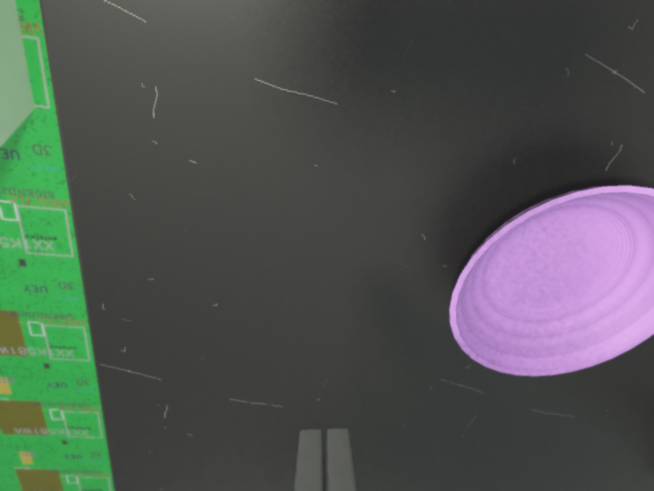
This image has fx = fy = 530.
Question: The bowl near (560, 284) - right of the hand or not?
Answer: yes

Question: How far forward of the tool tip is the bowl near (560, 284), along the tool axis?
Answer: 14.8 cm

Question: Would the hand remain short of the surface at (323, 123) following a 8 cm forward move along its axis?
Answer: yes

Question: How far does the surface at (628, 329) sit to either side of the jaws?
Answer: 16.6 cm right

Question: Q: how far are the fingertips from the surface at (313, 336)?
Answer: 18.7 cm

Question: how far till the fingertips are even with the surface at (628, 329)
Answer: 13.3 cm

